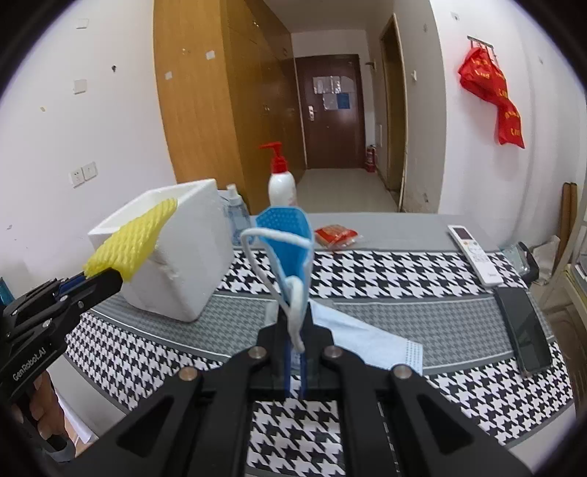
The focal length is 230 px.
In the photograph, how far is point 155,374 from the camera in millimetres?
226

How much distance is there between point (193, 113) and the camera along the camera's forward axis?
1.210 meters

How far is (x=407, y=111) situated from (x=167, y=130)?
1.954m

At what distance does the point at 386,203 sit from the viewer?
233.8cm

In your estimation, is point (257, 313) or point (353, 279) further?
point (353, 279)

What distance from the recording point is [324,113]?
10.441 ft

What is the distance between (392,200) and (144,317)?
2604 millimetres

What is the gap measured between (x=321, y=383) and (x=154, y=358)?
29.4 cm

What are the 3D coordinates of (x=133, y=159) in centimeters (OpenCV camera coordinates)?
(-102.2, -57.5, 108.0)

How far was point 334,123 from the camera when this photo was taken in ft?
10.645

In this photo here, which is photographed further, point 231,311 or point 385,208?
point 385,208

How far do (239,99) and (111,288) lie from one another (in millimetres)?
1560

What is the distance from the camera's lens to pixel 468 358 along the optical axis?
0.190m

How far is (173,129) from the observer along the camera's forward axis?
1294 mm

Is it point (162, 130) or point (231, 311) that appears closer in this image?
point (231, 311)

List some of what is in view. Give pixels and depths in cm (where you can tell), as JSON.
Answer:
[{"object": "clear bottle", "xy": [237, 217]}, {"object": "blue face mask", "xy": [288, 235], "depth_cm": 7.9}, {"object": "box", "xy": [176, 257], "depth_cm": 26.3}, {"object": "red-pump bottle", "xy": [281, 184], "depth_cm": 36.1}, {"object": "red packet", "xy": [336, 235], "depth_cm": 41.5}]

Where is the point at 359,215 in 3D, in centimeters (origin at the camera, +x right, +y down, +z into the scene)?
(15.6, -8.1, 51.6)

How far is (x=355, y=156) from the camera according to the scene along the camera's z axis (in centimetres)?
350.2
